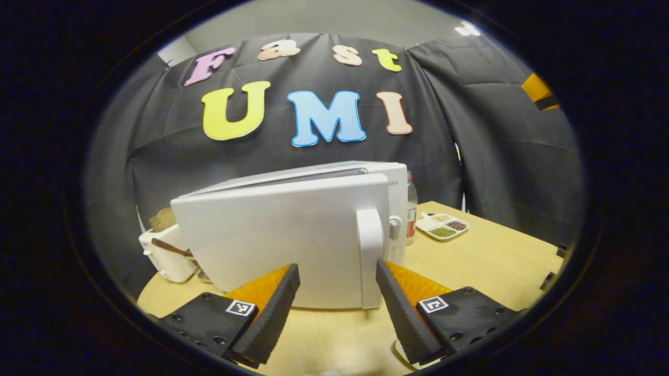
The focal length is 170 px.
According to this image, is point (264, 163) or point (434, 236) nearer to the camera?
point (434, 236)

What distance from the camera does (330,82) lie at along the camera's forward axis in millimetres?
708

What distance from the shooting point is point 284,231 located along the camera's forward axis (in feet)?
0.565

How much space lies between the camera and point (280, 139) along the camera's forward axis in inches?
26.18

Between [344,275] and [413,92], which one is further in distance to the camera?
[413,92]

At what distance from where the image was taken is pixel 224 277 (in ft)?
0.715

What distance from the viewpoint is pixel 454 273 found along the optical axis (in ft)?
0.885

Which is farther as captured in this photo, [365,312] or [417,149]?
[417,149]

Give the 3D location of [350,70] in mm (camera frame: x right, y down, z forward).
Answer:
(95, -801, 732)

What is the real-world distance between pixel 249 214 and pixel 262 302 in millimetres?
116

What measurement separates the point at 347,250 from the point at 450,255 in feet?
1.212

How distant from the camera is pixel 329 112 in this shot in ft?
2.356

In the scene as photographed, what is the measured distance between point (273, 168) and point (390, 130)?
636 mm

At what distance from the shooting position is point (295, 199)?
16.1 centimetres

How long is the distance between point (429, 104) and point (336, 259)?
115.8cm

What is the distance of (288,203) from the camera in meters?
0.163

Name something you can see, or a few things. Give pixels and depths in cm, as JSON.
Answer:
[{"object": "half-open microwave door", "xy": [272, 245], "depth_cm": 17.9}]

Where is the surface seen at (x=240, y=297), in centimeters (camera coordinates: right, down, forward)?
(-6.2, 8.1, 7.6)
